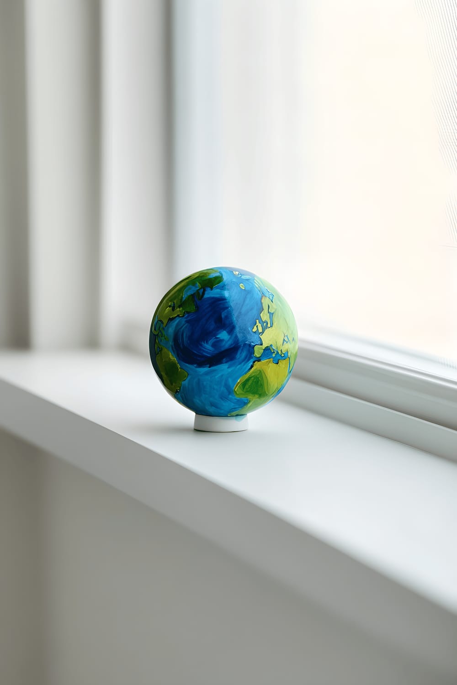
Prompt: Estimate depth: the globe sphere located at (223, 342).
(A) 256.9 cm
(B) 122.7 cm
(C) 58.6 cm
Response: C

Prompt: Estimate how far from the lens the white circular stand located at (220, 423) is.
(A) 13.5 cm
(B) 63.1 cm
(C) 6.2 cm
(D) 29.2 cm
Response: B

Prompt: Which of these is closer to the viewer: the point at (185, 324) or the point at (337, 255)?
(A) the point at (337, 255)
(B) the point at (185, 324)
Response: B

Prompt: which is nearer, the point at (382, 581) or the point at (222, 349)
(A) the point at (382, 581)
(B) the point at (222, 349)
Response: A

